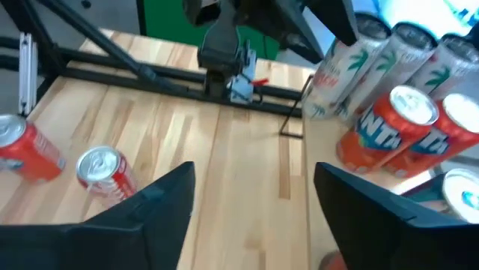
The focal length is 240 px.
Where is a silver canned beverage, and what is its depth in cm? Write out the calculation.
Position in the image: (346, 63)
Opposite edges: (306, 114), (378, 19)
Size in pixels = √((378 − 306)² + (114 − 19)²) = 119 px
True size ≈ 16.1 cm
Depth = focal length × true size ÷ size in pixels = 240 × 16.1 ÷ 119 = 32.5 cm
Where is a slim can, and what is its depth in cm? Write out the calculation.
Position in the image: (31, 156)
Opposite edges: (14, 171), (38, 130)
Size in pixels = √((38 − 14)² + (171 − 130)²) = 48 px
True size ≈ 7.3 cm
Depth = focal length × true size ÷ size in pixels = 240 × 7.3 ÷ 48 = 36.5 cm
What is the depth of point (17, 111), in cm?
48.3
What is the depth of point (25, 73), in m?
0.467
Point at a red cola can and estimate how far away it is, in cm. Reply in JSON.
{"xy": [105, 177], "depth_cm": 32.0}
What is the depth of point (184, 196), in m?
0.087
